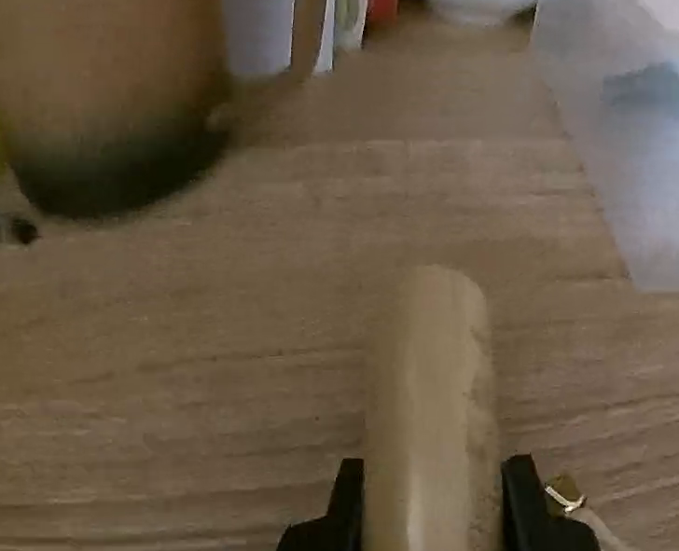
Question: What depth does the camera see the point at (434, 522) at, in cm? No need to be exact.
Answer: 9 cm

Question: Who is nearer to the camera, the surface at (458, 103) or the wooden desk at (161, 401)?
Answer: the wooden desk at (161, 401)

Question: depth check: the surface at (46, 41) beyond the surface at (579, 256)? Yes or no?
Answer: no

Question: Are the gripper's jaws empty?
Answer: No, they hold something.

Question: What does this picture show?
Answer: It shows a close view of a tan, rounded object between two black gripper jaws above a wood-grain surface with a few other items around it.

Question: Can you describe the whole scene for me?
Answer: A black gripper holds a smooth, tan, rounded object over a wood-grain surface. A large brownish object with a dark lower edge stands at the upper left, and a pale translucent sheet lies at the right. Several partly cut-off items, including something red and something white, sit along the top edge.

